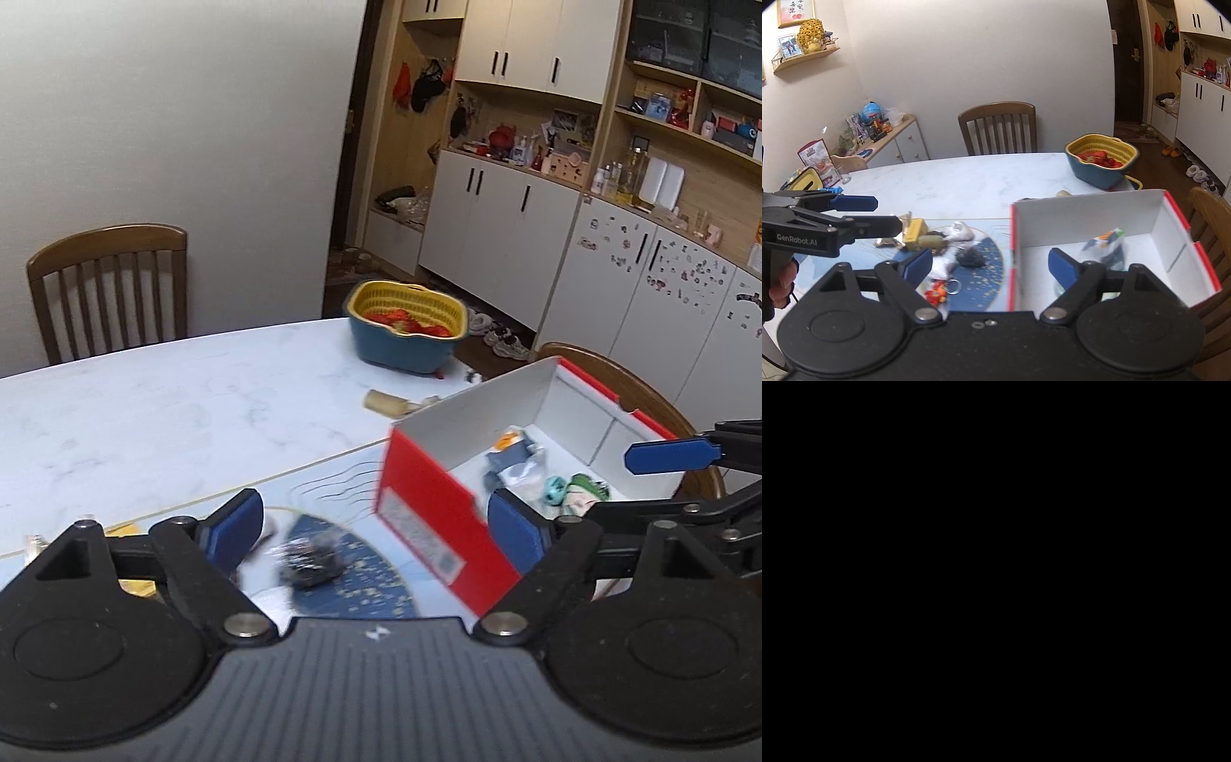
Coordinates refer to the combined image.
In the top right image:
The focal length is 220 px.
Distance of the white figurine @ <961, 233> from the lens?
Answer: roughly 43.4 centimeters
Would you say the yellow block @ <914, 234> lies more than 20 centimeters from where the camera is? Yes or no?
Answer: yes
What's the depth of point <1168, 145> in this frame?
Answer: roughly 192.4 centimeters
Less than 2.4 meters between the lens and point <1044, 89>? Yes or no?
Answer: yes
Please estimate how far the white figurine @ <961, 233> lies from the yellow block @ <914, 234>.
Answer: roughly 10.3 centimeters
